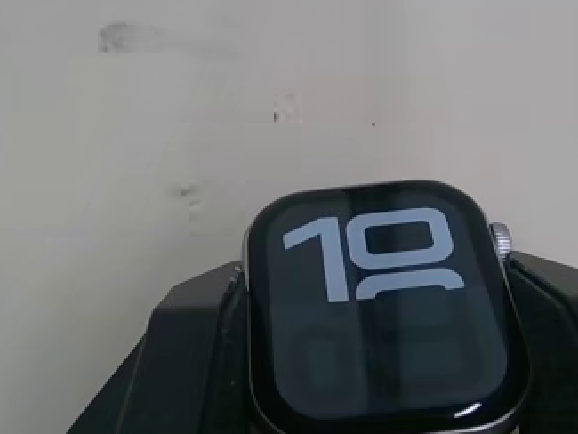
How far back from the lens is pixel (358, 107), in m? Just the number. 0.125
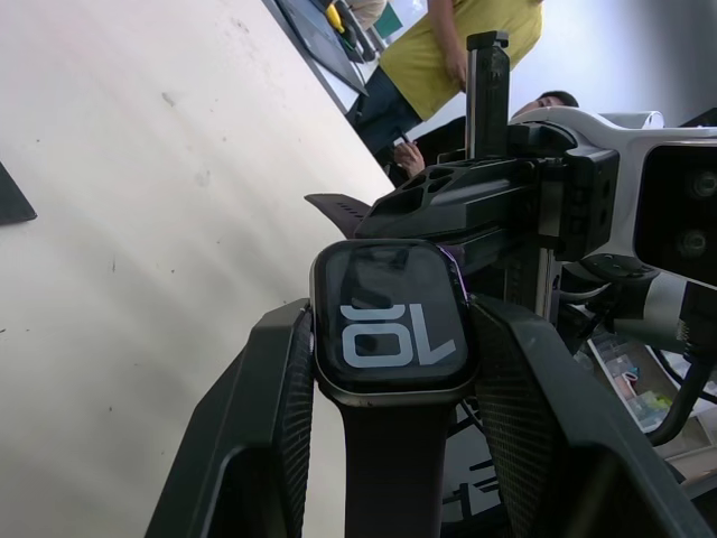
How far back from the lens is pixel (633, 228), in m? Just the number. 0.151
